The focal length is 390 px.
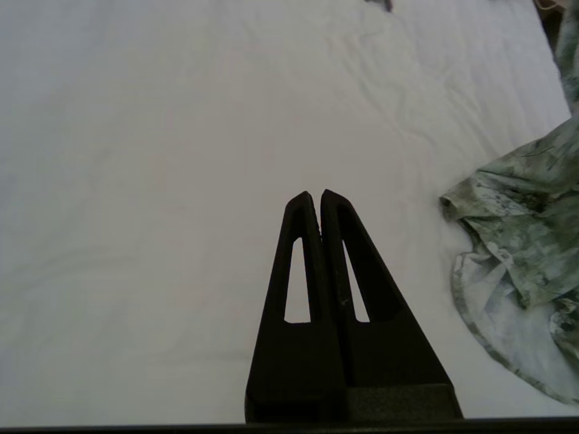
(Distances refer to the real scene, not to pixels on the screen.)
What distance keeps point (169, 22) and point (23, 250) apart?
36.3cm

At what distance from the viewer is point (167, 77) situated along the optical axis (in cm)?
49.2

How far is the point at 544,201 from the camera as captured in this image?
2.033 feet

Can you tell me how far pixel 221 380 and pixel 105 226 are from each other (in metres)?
0.183

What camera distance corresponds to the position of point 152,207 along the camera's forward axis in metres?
0.404

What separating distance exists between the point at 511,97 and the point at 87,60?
800mm

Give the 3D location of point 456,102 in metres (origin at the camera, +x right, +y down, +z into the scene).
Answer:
(0.309, -0.212, 0.727)

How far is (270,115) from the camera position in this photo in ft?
1.747

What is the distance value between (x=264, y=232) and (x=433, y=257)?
239 mm

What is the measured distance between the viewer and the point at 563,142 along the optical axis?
1.747 feet

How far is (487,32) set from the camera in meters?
0.913

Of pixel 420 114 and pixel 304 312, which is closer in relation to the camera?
pixel 304 312

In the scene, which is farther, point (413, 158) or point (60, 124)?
point (413, 158)

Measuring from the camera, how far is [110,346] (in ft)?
1.070

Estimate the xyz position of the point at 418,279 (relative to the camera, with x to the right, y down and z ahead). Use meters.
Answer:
(0.164, 0.080, 0.498)

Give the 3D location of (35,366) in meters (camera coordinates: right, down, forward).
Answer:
(-0.199, 0.117, 0.298)

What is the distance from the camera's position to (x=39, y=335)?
0.309m

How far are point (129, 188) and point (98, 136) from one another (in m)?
0.072

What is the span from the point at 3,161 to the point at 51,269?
0.121 metres

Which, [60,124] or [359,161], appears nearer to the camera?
[60,124]

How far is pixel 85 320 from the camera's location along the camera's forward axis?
0.328m
